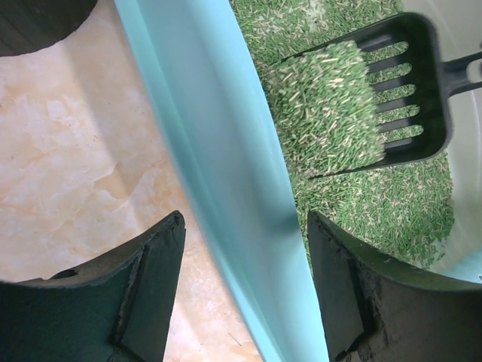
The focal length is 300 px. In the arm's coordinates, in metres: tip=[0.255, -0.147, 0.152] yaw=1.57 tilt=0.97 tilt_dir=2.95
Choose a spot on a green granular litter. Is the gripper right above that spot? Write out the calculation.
Green granular litter: pixel (318, 90)
Where the gripper would land: (237, 217)
Gap right in the picture ≈ 0.066 m
Gap up in the picture ≈ 0.089 m
Picture right, in the arm's axes = (cos(yaw), sin(yaw)) = (cos(1.57), sin(1.57)) = (0.001, 1.000)
Picture up, in the arm's axes = (-sin(yaw), cos(yaw)) = (-1.000, 0.001)
Move = gap right * picture right + gap up * picture up = 0.066 * (0.001, 1.000) + 0.089 * (-1.000, 0.001) = (-0.089, 0.066) m
New position = tip + move = (0.255, -0.147) + (-0.089, 0.066) = (0.166, -0.081) m
Length of the move = sqrt((-0.089)^2 + 0.066^2) = 0.111 m
Lined up (within 0.02 m)? 0.111 >= 0.02, so no
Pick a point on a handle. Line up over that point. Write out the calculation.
Handle: pixel (457, 83)
Where the gripper would land: (237, 217)
Gap right in the picture ≈ 0.144 m
Gap up in the picture ≈ 0.086 m
Picture right, in the arm's axes = (cos(yaw), sin(yaw)) = (cos(1.57), sin(1.57)) = (0.001, 1.000)
Picture up, in the arm's axes = (-sin(yaw), cos(yaw)) = (-1.000, 0.001)
Move = gap right * picture right + gap up * picture up = 0.144 * (0.001, 1.000) + 0.086 * (-1.000, 0.001) = (-0.086, 0.144) m
New position = tip + move = (0.255, -0.147) + (-0.086, 0.144) = (0.169, -0.003) m
Length of the move = sqrt((-0.086)^2 + 0.144^2) = 0.168 m
Lined up to begin with (within 0.02 m)? 0.168 >= 0.02, so no
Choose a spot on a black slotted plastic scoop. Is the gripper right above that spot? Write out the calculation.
Black slotted plastic scoop: pixel (437, 79)
Where the gripper would land: (237, 217)
Gap right in the picture ≈ 0.131 m
Gap up in the picture ≈ 0.088 m
Picture right, in the arm's axes = (cos(yaw), sin(yaw)) = (cos(1.57), sin(1.57)) = (0.001, 1.000)
Picture up, in the arm's axes = (-sin(yaw), cos(yaw)) = (-1.000, 0.001)
Move = gap right * picture right + gap up * picture up = 0.131 * (0.001, 1.000) + 0.088 * (-1.000, 0.001) = (-0.088, 0.131) m
New position = tip + move = (0.255, -0.147) + (-0.088, 0.131) = (0.167, -0.016) m
Length of the move = sqrt((-0.088)^2 + 0.131^2) = 0.158 m
Lined up (within 0.02 m)? 0.158 >= 0.02, so no
